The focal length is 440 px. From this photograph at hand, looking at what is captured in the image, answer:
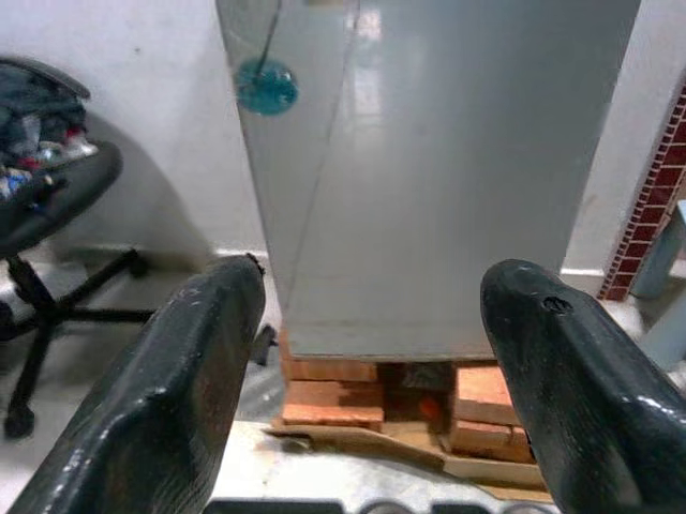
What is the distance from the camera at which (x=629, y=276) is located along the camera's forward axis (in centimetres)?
108.6

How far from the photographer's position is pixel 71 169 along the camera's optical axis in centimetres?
96.2

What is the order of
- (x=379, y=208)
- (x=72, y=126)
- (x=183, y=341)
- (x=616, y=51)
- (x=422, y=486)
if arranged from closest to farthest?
(x=183, y=341) < (x=616, y=51) < (x=379, y=208) < (x=422, y=486) < (x=72, y=126)

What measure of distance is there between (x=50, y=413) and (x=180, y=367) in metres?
1.218

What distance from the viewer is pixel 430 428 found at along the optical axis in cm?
91.7

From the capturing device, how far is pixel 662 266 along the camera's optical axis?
1069mm

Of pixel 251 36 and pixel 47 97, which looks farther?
pixel 47 97

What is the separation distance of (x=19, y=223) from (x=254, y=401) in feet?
1.965

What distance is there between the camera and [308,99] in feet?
1.733

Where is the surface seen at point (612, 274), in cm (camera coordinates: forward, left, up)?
(108.9, -67.2, -3.6)

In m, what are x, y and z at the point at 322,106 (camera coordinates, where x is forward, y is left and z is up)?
(0.533, 0.027, 0.187)

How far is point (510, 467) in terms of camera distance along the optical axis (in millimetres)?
803

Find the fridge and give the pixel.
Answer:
(450,172)

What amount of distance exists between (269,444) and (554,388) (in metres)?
0.953

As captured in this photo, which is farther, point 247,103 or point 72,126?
point 72,126

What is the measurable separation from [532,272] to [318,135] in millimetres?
499

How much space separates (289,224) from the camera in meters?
0.653

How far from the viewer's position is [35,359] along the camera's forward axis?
1069 mm
